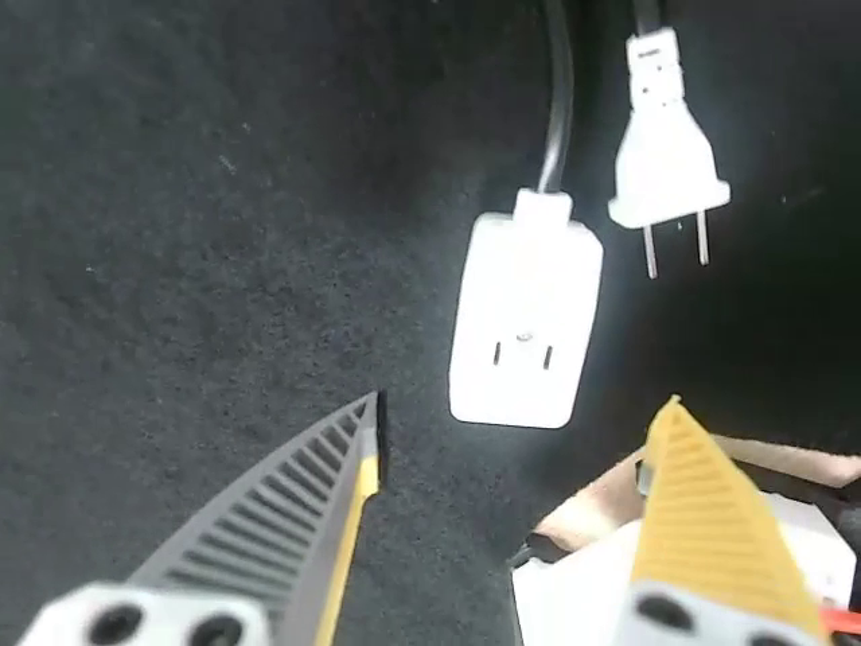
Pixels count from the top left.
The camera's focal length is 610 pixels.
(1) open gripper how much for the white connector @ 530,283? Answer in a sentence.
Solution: That'd be about 3.2 centimetres.
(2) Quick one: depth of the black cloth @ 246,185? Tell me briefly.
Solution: Looks like 14.7 centimetres.
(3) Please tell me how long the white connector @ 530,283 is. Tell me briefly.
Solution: close to 5.7 centimetres
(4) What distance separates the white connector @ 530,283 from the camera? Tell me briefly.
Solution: 14.0 centimetres.
